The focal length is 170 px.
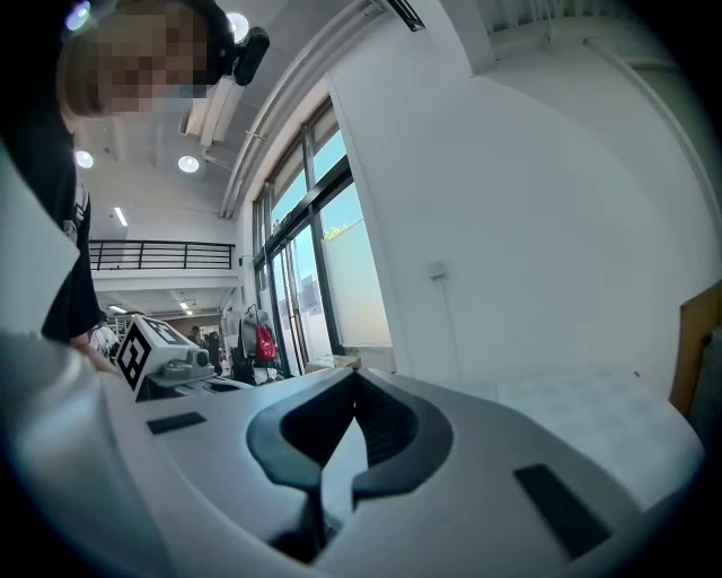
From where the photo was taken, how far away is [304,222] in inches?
85.62

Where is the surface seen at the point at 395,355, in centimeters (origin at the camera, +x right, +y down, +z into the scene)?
(21.9, 42.9, 99.3)

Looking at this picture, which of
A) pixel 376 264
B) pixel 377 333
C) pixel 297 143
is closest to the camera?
pixel 376 264

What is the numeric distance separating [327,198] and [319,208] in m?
0.19

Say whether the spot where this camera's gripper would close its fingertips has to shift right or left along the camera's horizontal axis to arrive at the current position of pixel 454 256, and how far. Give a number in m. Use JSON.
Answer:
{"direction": "right", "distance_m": 0.480}

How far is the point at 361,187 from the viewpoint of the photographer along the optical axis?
1140 mm

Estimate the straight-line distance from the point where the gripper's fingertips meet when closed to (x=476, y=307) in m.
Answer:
0.84

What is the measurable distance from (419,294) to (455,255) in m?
0.28

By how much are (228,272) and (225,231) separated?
4.022 ft

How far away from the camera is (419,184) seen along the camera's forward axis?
2.878 ft

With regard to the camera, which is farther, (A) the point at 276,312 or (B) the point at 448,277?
(A) the point at 276,312

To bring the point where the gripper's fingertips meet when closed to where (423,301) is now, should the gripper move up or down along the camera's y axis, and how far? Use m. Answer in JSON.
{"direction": "down", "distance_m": 0.039}

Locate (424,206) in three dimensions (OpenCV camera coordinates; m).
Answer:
(0.362, -0.441, 0.867)

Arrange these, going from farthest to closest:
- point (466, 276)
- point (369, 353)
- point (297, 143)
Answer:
point (297, 143), point (369, 353), point (466, 276)

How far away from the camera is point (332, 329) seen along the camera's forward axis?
6.023ft

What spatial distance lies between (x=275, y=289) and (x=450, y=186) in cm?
292.1

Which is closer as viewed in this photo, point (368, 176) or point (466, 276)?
point (466, 276)

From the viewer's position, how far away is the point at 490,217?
2.156 ft

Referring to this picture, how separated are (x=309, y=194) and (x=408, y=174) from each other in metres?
1.47

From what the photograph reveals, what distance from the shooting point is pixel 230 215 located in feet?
13.32

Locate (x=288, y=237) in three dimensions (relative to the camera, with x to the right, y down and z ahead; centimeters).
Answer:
(-108.5, -72.4, 243.8)

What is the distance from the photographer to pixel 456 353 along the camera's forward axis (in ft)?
2.56

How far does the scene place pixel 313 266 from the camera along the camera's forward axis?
2.06 m

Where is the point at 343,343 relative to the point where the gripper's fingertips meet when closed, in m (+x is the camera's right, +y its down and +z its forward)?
(-0.167, 0.580, 1.679)

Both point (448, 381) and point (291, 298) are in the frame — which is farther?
point (291, 298)

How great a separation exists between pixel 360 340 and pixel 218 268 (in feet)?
14.09

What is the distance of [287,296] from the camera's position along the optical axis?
2.45 meters
